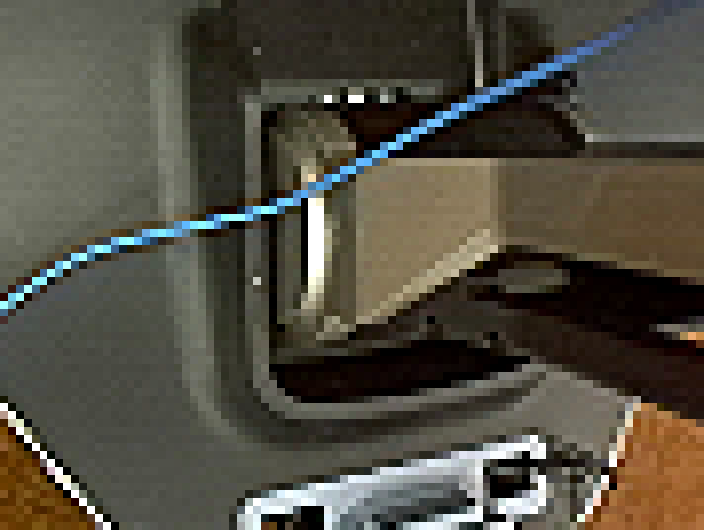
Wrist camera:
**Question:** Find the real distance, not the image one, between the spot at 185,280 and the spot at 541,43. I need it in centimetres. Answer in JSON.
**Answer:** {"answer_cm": 28.3}

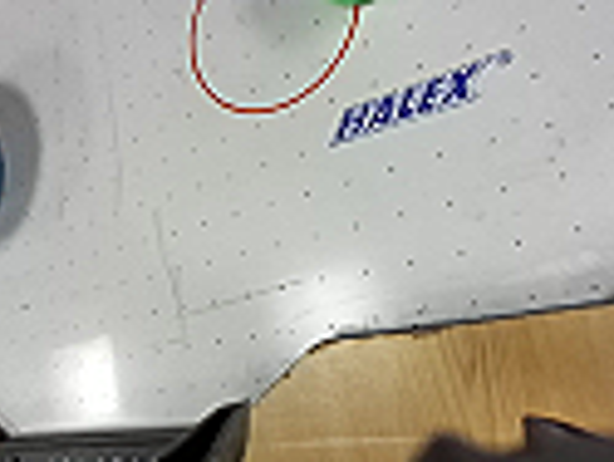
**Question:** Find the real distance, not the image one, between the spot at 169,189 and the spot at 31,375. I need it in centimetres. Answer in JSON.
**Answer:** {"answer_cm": 17.9}

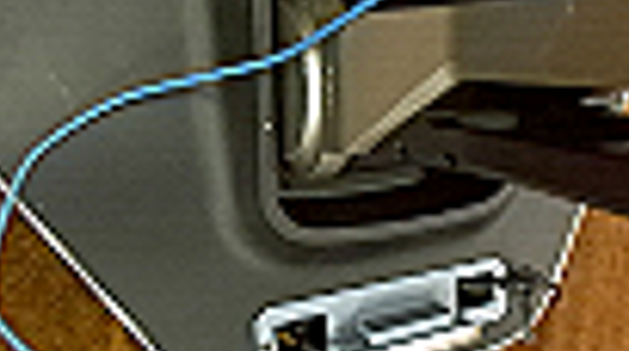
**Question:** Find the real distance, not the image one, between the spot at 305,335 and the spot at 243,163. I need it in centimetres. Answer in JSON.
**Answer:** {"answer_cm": 13.8}

